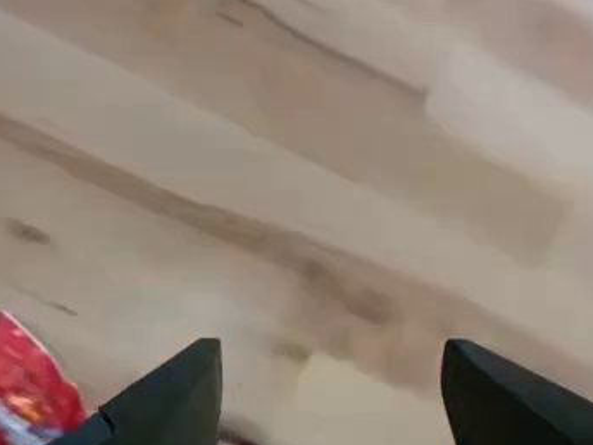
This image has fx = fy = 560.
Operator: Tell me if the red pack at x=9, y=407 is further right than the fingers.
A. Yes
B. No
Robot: B.
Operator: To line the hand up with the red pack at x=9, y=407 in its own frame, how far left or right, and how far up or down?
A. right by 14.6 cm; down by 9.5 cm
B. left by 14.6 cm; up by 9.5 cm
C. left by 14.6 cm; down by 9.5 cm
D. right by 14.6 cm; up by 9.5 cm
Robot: C.
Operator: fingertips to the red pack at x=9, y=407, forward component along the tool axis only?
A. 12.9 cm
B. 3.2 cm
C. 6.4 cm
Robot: A.
